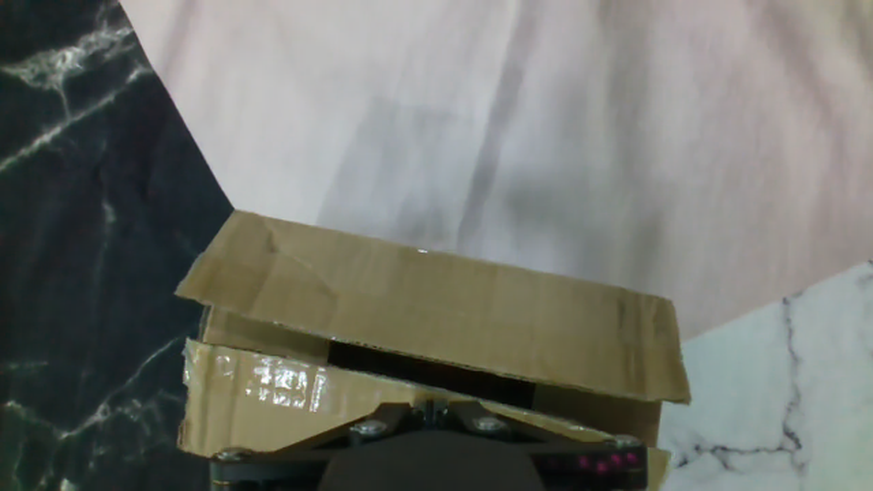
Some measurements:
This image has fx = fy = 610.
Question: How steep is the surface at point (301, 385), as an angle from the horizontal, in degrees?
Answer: 9

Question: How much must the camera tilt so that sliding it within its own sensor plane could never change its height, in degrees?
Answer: 3

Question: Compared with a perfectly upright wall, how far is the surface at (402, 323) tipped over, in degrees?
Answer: 51

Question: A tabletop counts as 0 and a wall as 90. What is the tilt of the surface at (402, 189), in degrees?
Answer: 0

